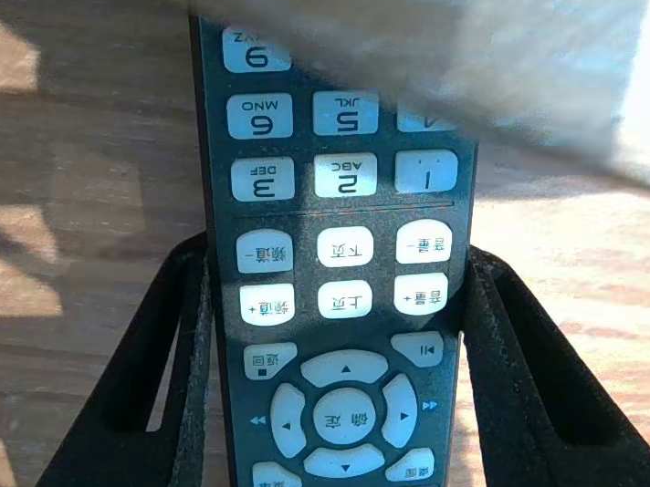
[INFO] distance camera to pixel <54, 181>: 5.2 inches.
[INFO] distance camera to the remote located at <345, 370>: 4.9 inches.
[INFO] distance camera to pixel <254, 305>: 4.6 inches.
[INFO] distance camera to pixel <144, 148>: 5.2 inches.
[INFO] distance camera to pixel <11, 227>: 5.2 inches.
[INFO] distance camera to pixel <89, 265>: 5.4 inches.
